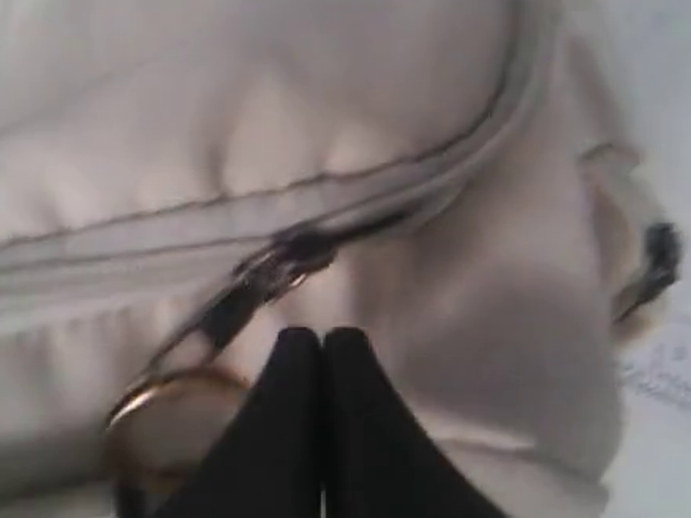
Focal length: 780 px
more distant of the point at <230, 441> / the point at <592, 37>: The point at <592, 37>.
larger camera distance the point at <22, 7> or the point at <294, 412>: The point at <22, 7>.
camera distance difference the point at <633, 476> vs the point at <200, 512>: 28 centimetres.
